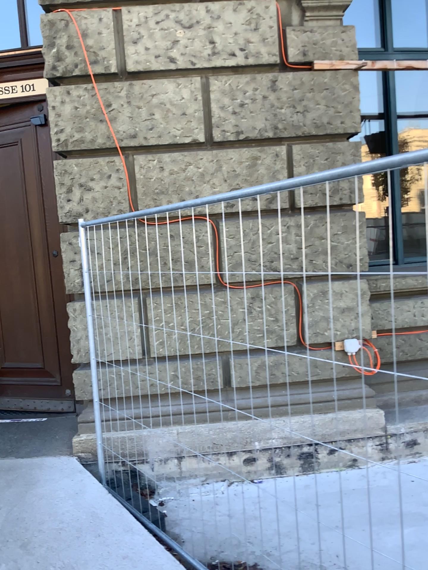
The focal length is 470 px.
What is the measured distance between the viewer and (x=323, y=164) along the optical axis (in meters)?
3.47

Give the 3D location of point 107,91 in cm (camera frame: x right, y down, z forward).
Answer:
(-75, -132, 333)

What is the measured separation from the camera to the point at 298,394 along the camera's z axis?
139 inches

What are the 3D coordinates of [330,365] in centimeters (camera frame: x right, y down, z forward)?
(87, 65, 352)

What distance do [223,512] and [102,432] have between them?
3.53ft

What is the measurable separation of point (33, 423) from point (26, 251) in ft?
5.02

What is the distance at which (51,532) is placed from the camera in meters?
2.53

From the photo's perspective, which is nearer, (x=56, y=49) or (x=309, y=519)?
(x=309, y=519)

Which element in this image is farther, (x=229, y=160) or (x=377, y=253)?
(x=377, y=253)

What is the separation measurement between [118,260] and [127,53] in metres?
1.51

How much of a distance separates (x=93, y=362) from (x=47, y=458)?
0.77 meters

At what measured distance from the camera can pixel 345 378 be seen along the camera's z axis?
142 inches

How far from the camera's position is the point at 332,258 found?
3.40m

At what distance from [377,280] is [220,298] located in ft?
4.59

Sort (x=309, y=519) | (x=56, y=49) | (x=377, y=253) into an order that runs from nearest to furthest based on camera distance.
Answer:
(x=309, y=519), (x=56, y=49), (x=377, y=253)

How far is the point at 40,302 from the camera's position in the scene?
14.2 ft

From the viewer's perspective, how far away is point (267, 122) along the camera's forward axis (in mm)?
3379

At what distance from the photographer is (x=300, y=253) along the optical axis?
194 cm

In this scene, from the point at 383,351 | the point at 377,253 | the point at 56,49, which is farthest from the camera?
the point at 377,253

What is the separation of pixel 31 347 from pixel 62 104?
2.28m

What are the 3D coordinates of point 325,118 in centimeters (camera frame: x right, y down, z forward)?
(81, -116, 338)

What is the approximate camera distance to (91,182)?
3361mm

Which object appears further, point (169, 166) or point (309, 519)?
point (169, 166)
